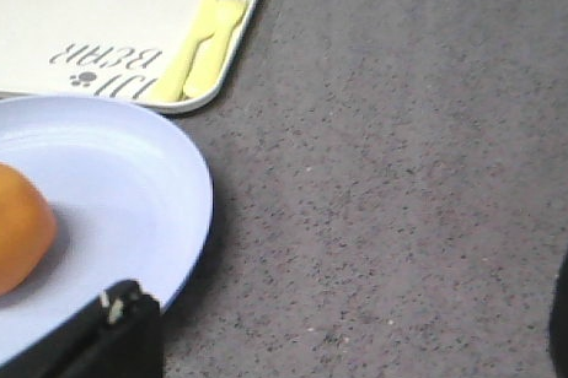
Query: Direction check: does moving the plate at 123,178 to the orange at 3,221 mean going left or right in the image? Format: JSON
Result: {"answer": "left"}
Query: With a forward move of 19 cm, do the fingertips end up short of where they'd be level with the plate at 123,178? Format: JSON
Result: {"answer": true}
